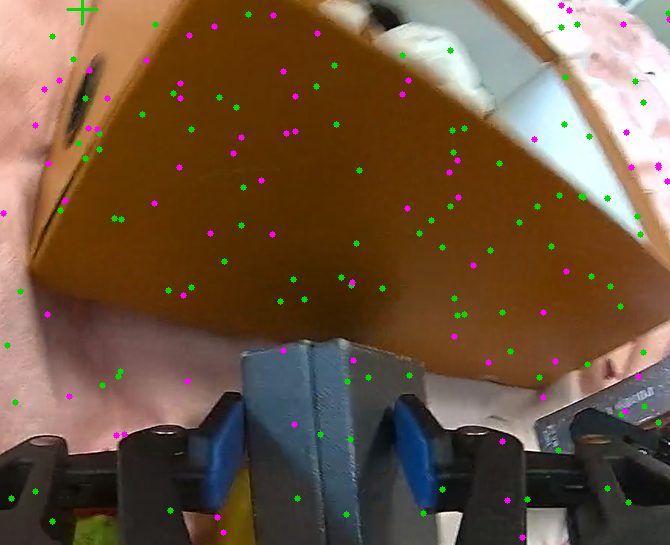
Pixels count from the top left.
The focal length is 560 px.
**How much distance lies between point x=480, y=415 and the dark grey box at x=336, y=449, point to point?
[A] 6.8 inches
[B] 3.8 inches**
A

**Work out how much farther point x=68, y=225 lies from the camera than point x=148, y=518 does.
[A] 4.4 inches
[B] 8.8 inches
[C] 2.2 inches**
C

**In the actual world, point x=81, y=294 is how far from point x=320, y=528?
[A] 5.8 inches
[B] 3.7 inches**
B

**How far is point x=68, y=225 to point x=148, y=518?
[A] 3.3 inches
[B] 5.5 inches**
A

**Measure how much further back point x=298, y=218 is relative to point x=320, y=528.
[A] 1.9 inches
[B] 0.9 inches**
B

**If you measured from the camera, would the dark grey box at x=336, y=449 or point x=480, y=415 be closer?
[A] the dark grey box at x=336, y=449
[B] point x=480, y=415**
A

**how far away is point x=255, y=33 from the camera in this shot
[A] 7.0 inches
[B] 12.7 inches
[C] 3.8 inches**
C

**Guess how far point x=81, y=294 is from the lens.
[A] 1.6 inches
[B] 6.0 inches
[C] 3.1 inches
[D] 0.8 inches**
B

